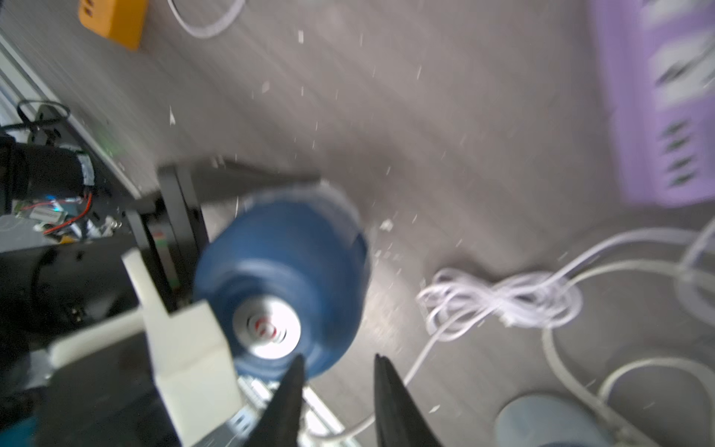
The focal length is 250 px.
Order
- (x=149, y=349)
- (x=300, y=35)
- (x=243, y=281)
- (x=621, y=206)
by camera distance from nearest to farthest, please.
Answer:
(x=149, y=349) < (x=243, y=281) < (x=621, y=206) < (x=300, y=35)

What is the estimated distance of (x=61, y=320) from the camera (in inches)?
5.40

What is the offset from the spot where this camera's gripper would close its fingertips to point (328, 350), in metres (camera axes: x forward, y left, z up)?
(0.015, 0.008, -0.001)

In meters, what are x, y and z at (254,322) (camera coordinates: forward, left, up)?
(0.109, 0.039, -0.039)

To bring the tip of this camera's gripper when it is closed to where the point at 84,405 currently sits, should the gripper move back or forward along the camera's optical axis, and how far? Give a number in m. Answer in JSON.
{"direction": "back", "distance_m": 0.028}

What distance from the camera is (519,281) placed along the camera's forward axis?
0.222 meters

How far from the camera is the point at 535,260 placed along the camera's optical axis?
21.7 cm

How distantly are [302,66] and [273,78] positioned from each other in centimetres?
3.3

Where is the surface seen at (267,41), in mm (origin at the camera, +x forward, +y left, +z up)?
(258, 79, 177)

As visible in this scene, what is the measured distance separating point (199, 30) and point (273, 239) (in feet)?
0.981

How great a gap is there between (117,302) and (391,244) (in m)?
0.206

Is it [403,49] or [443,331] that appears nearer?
[403,49]

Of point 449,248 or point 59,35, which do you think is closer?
point 449,248

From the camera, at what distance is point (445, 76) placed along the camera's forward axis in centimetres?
21.8

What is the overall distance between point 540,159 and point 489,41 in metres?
0.100

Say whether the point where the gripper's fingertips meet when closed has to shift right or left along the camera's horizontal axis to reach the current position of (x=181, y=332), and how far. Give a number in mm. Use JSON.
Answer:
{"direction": "left", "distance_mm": 57}

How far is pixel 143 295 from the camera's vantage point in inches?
4.05

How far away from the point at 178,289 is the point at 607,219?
312 mm

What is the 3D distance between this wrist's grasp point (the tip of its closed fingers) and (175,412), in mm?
56

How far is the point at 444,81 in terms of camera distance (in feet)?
0.719

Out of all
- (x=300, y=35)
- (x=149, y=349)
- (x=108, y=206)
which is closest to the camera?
(x=149, y=349)

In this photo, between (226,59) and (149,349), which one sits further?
(226,59)

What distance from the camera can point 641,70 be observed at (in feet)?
0.525

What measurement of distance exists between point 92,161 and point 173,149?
0.133 metres

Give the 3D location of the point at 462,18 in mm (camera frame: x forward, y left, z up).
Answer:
(210, -100, 162)

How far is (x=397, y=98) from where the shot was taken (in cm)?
23.1

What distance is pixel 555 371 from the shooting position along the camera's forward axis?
0.730 ft
